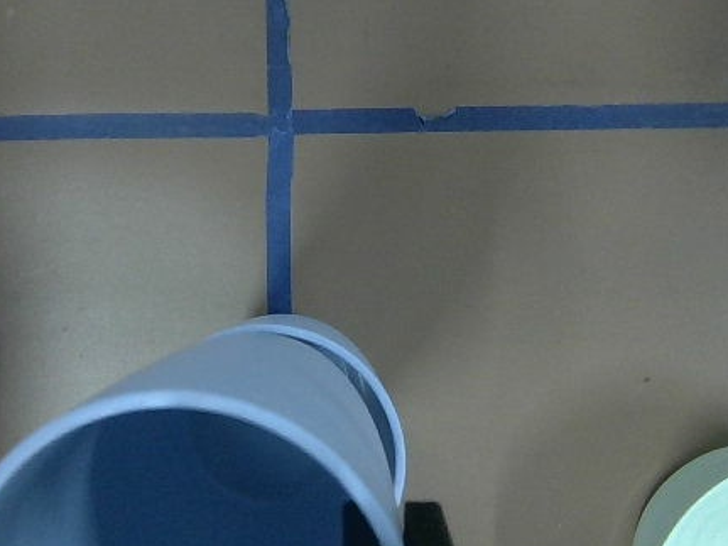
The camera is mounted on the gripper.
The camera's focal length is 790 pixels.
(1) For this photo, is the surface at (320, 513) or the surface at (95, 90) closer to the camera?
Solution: The surface at (320, 513).
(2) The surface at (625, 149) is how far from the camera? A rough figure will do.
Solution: ~0.32 meters.
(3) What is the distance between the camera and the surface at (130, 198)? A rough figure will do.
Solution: ~0.32 meters.
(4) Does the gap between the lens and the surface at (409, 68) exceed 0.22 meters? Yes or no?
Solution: Yes.
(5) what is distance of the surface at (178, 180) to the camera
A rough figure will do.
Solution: ~0.32 meters.
